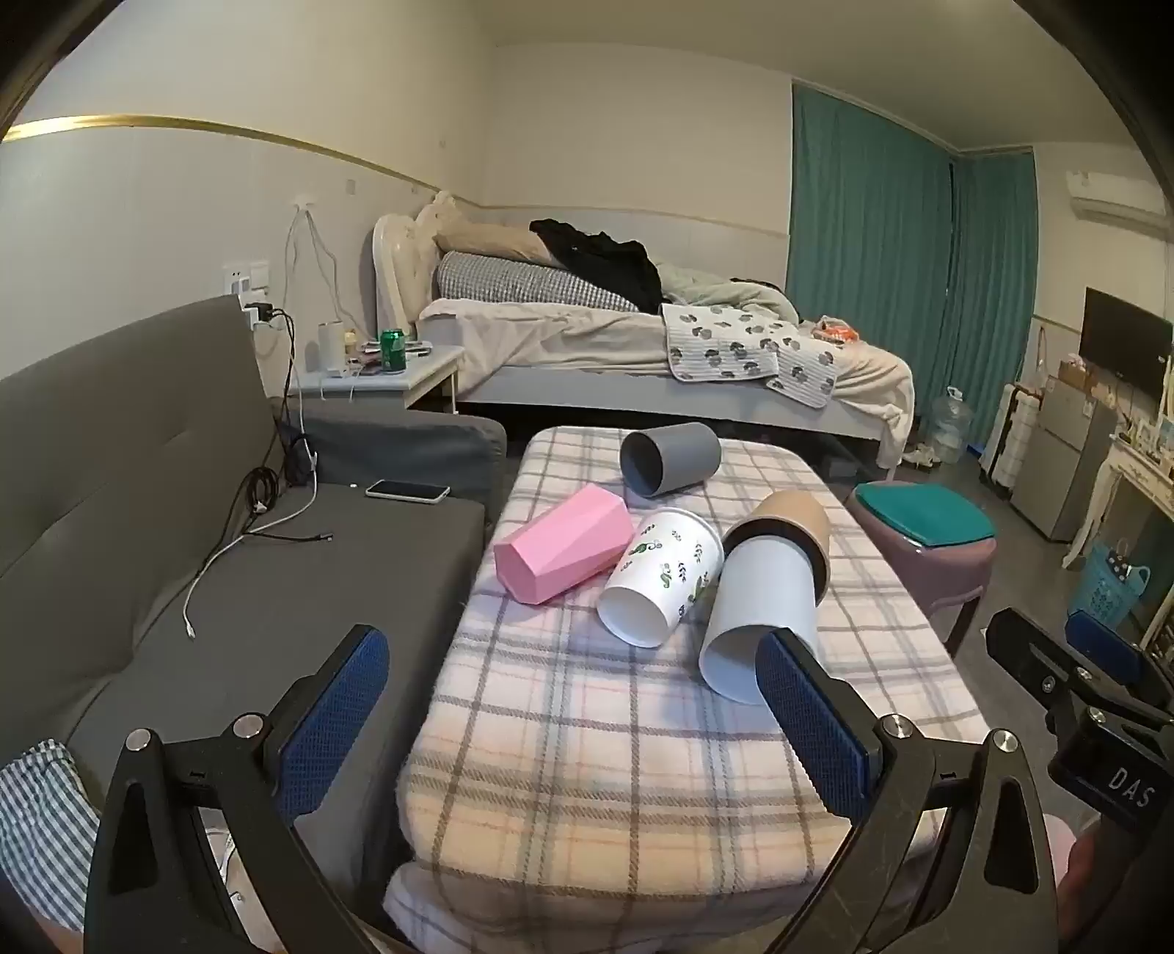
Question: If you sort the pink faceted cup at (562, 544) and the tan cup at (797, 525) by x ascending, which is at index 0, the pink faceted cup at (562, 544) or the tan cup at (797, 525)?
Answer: the pink faceted cup

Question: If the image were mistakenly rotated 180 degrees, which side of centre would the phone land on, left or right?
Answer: right

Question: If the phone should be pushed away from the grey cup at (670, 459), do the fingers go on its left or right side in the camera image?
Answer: right

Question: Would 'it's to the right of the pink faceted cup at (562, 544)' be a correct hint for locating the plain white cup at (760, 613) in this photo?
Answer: yes

